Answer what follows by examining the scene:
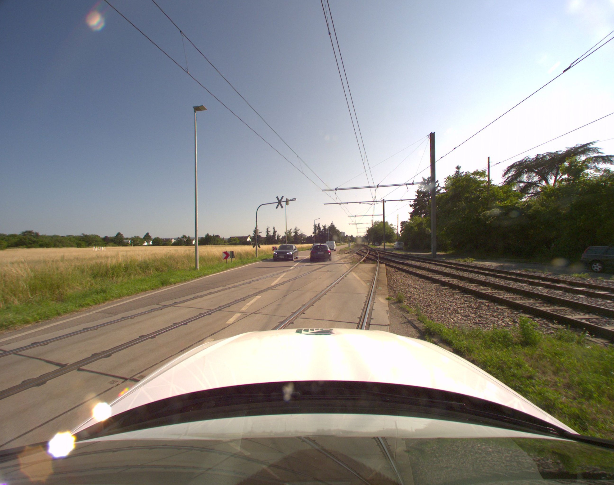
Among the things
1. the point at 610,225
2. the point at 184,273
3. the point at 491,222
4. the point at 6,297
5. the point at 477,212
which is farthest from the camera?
the point at 477,212

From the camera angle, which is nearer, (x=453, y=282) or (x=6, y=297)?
(x=6, y=297)

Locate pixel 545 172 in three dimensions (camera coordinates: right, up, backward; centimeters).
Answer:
(3208, 924, -3152)

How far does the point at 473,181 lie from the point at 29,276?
34580 millimetres

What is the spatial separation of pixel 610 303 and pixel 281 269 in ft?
39.8

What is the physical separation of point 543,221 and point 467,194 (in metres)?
7.21

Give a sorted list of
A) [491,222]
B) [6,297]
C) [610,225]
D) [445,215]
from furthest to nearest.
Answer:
[445,215] > [491,222] > [610,225] > [6,297]

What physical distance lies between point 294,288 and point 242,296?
1.80 meters

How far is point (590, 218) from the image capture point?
49.4 feet

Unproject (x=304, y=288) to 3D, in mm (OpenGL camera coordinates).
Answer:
(-246, -1587, -7753)

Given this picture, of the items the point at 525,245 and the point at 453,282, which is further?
the point at 525,245

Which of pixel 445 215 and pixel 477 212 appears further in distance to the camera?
pixel 477 212

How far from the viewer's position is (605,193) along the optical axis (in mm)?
14590

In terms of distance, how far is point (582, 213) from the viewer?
16.2m

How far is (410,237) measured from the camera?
159ft

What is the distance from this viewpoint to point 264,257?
2248 cm

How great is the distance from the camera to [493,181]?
2851 centimetres

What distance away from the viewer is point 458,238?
2782cm

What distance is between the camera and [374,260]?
21.6 meters

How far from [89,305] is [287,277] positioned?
6.47 metres

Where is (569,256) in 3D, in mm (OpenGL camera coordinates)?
(19036, -1146, -16922)

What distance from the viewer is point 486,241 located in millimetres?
25014

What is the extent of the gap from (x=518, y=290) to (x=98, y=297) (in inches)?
489
